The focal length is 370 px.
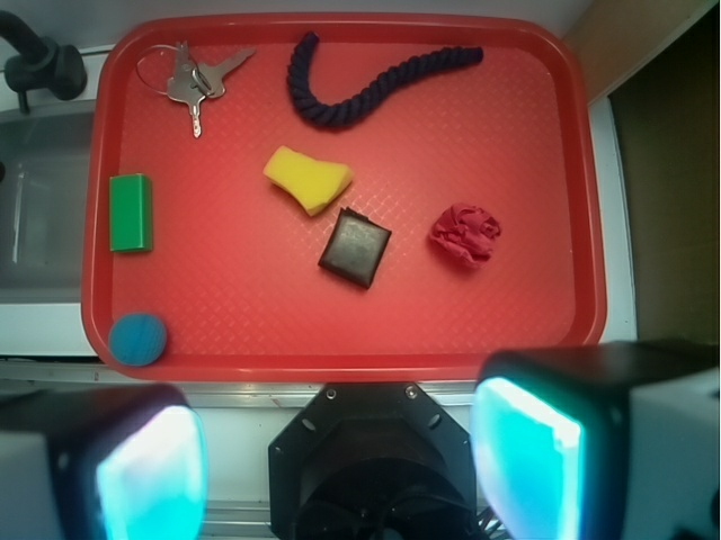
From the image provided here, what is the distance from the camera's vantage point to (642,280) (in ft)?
0.950

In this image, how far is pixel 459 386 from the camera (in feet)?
0.930

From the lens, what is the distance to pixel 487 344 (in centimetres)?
28.8

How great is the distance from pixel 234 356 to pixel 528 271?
0.792 feet

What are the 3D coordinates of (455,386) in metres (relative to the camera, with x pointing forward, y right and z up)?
(0.283, 0.087, -0.085)

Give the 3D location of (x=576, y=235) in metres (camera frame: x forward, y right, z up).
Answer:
(0.296, 0.191, 0.033)

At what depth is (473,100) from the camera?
0.308m

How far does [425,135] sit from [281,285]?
17.0cm

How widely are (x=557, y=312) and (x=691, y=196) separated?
12.6 centimetres

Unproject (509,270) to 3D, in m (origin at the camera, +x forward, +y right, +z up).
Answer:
(0.294, 0.133, 0.004)

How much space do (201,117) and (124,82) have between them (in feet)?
0.255

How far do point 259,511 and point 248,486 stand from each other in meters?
0.021

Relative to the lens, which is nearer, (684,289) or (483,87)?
(684,289)

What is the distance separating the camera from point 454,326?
289 millimetres

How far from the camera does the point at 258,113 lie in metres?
0.304

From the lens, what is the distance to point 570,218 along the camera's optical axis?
29.9 cm

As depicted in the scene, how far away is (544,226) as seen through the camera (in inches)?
11.74

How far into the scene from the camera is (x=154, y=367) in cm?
27.4

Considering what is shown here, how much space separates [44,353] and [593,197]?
0.469 metres
